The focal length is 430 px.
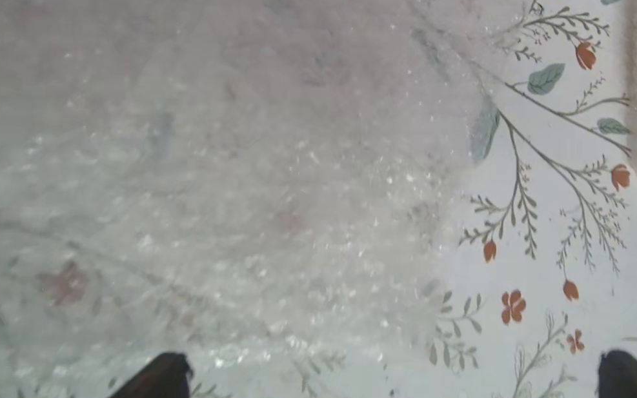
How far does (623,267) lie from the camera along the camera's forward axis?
22.3 centimetres

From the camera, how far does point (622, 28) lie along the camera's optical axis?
0.736 feet

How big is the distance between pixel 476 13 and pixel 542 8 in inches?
1.78

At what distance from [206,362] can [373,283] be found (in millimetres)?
73

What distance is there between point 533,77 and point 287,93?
0.135 m

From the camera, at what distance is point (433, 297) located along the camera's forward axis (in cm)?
21.3

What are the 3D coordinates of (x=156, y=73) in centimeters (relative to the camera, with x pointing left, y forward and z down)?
(6.4, 19.0, -4.9)

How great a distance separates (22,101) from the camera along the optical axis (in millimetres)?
186

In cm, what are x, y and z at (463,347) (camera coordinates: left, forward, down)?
(-7.3, 21.5, 6.8)

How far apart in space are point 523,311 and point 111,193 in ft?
0.637

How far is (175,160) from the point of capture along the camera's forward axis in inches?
7.53

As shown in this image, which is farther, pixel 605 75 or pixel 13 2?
pixel 605 75

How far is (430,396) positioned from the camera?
0.213m

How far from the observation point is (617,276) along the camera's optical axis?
0.222 m

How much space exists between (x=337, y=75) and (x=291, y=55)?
22 mm

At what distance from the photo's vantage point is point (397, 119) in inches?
8.09

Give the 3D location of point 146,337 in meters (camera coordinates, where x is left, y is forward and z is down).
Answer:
(0.062, 0.194, 0.047)

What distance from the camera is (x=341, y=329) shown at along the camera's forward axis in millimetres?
207
